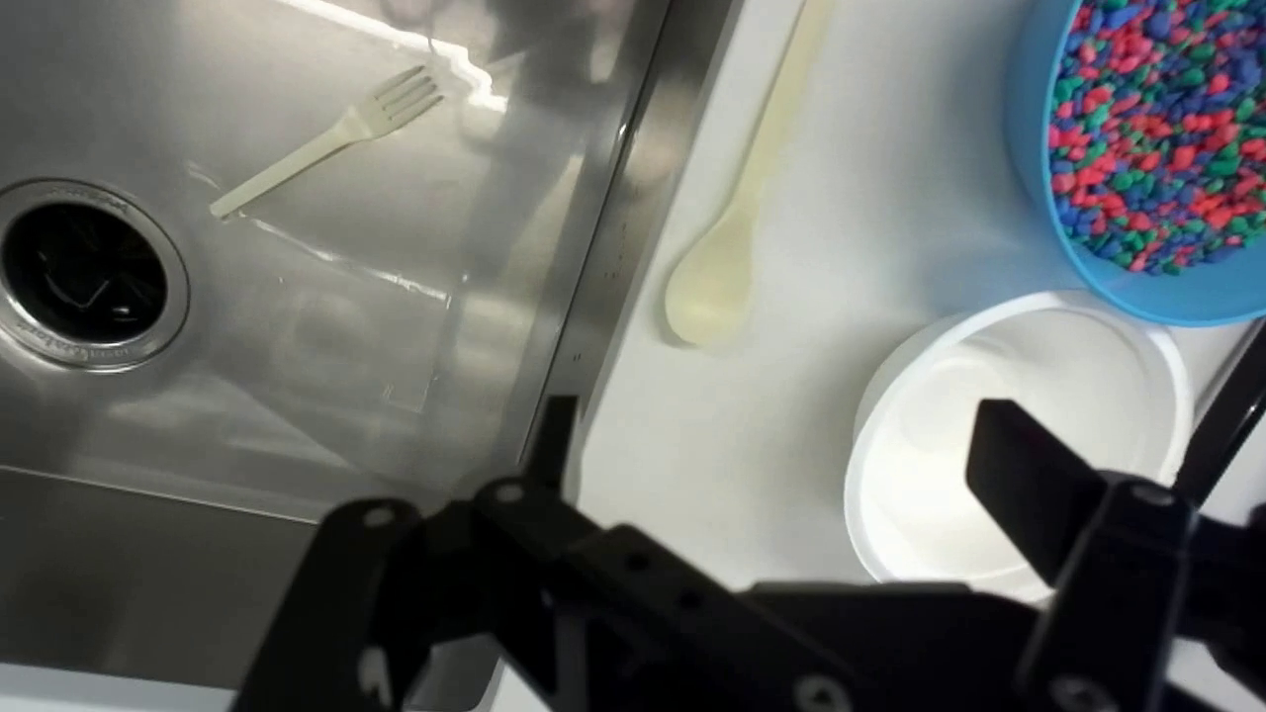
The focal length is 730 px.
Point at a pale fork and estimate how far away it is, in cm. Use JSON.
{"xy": [398, 102], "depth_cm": 41.5}
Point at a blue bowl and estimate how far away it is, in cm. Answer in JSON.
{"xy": [1215, 295], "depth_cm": 28.0}
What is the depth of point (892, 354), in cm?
32.6
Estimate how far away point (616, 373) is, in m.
0.316
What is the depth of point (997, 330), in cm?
31.7
